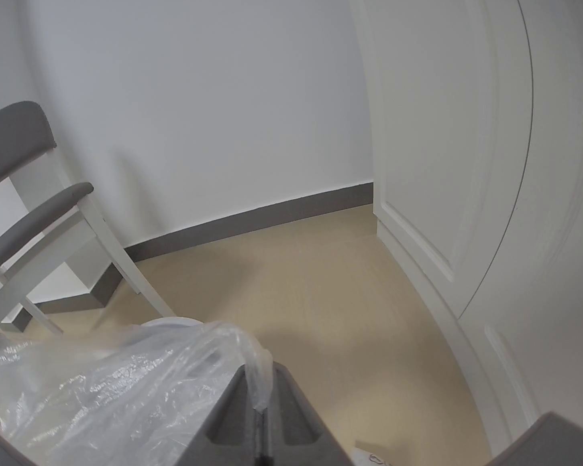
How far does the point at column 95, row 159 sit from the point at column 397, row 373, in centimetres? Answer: 113.0 cm.
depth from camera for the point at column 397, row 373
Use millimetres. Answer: 327 mm.
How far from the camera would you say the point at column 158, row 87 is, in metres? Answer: 0.511 m.
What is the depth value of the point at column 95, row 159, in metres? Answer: 0.566 m.
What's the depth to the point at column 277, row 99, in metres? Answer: 0.609 m.
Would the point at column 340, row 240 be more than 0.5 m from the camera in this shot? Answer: Yep.
